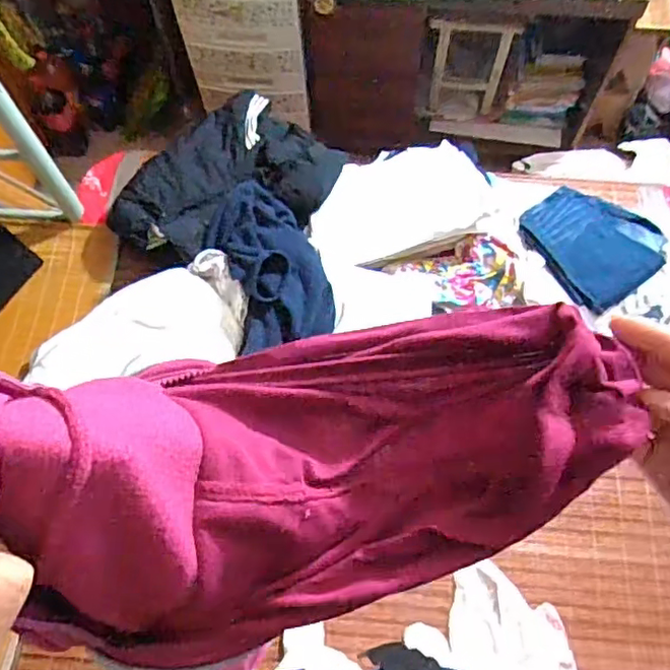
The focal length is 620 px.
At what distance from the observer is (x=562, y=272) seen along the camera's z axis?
1463 mm

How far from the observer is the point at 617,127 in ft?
6.753

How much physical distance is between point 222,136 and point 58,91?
0.861 metres

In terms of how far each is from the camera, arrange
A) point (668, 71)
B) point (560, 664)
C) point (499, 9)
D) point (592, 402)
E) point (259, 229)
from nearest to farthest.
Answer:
point (592, 402)
point (560, 664)
point (259, 229)
point (499, 9)
point (668, 71)

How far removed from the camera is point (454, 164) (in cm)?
153.1

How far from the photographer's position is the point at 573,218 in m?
1.485

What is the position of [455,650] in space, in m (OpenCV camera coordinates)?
(0.240, 0.630, 1.245)

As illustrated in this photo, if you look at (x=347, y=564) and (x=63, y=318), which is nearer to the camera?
(x=347, y=564)

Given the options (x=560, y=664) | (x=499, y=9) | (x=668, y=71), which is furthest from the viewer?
(x=668, y=71)

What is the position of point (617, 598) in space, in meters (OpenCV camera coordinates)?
(0.586, 0.546, 1.291)

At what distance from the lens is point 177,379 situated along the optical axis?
356 mm

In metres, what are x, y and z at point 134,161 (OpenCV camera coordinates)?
(-0.544, -0.470, 1.690)

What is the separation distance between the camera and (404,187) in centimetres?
151.9

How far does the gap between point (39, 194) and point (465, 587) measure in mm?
1422

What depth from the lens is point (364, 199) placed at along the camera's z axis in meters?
1.508

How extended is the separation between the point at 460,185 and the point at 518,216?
6.18 inches

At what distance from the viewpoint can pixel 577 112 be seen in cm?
199.4

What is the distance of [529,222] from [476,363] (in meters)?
1.237

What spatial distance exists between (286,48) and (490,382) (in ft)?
5.443

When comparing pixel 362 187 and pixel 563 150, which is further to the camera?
pixel 563 150

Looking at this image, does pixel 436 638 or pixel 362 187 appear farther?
pixel 362 187

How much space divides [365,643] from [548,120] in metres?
1.690

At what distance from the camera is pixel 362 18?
1.830 meters
